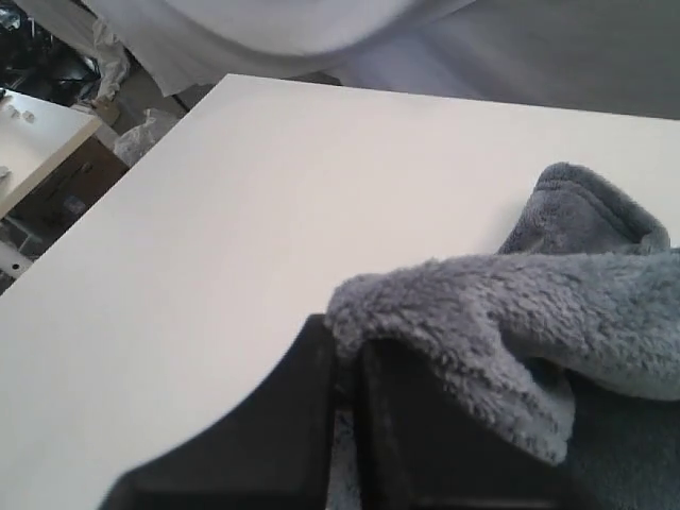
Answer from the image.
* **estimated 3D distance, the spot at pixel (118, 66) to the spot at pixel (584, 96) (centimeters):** 386
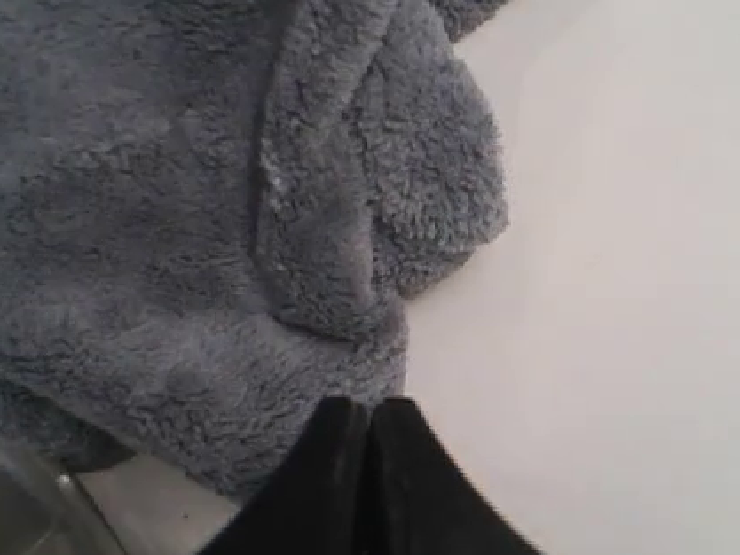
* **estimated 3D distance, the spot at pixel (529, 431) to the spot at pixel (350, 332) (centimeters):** 5
